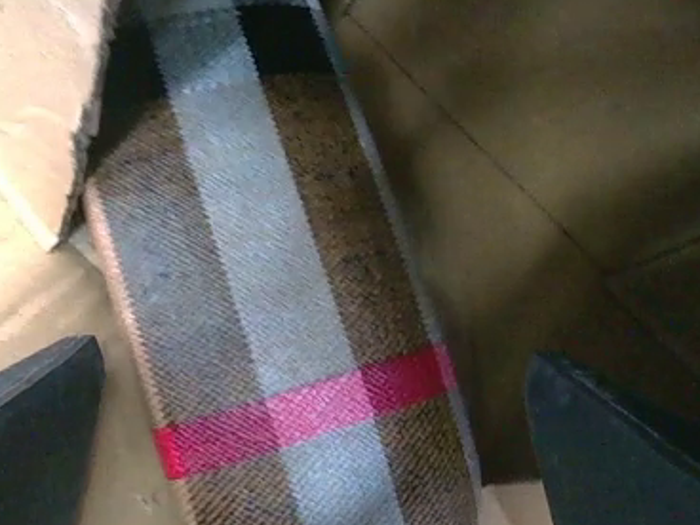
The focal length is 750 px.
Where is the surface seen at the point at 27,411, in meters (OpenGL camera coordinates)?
(-0.050, -0.023, -0.113)

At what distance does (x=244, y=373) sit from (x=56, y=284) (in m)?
0.058

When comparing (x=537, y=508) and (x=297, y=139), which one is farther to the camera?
(x=537, y=508)

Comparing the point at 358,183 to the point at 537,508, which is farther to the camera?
the point at 537,508

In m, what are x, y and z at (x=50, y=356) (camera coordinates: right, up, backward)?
(-0.054, -0.017, -0.132)

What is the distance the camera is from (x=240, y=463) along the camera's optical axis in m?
0.127

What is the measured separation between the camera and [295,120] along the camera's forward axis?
141 mm

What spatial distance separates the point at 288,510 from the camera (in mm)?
126

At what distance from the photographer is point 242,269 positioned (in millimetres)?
132

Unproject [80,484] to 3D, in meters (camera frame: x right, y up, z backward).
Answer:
(-0.052, -0.043, -0.140)

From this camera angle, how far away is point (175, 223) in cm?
13.2

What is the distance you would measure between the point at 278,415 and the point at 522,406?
8.0 cm

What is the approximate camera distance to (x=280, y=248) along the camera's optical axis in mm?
133

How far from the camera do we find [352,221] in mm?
140

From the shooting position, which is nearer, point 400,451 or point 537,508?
point 400,451

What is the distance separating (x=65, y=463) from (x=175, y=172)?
0.056m

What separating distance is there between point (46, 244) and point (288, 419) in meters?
0.072

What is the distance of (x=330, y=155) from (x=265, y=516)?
0.219 ft

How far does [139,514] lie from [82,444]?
0.072ft

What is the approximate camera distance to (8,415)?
106 mm

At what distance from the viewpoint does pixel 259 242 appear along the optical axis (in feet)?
0.435
